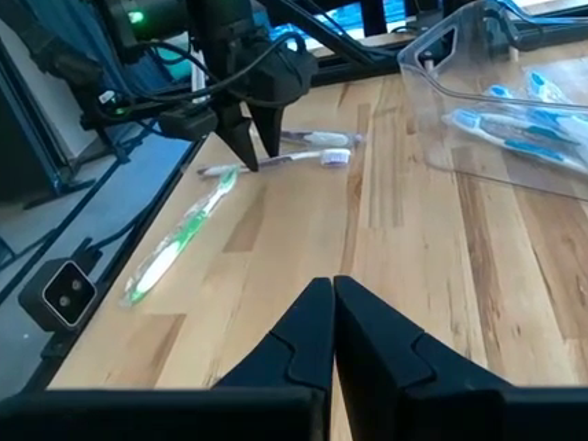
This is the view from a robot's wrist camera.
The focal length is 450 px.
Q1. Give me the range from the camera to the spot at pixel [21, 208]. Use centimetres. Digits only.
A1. 254.6

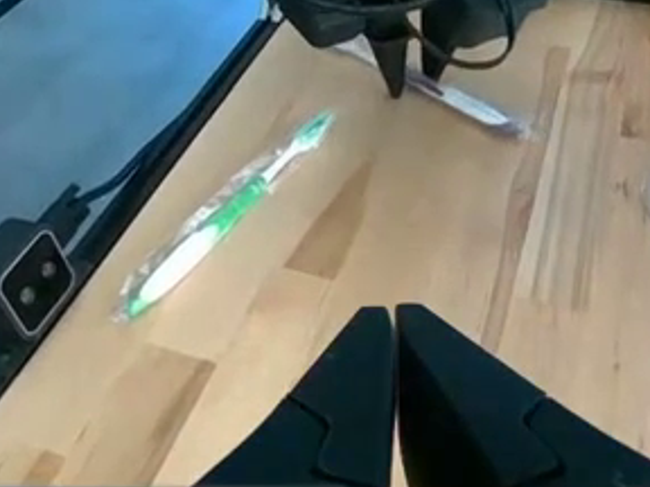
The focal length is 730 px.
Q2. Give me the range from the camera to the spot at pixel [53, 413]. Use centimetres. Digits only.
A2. 35.7

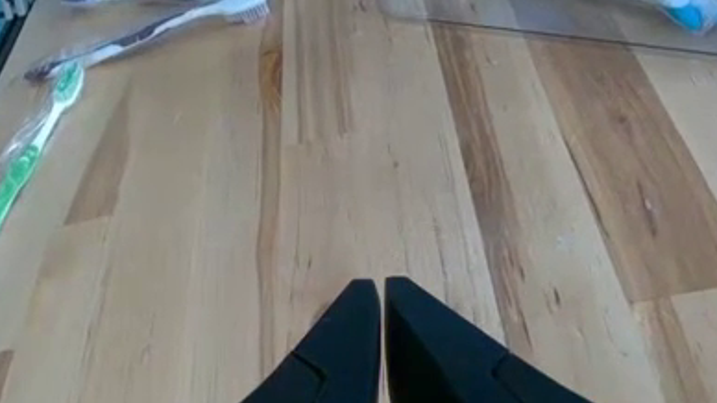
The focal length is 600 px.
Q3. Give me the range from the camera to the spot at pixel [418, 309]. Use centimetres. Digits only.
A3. 8.9

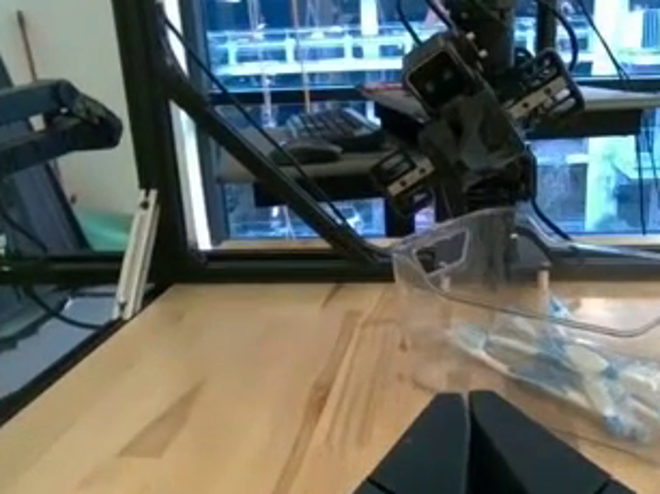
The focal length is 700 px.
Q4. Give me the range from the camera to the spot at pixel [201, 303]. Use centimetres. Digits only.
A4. 73.4

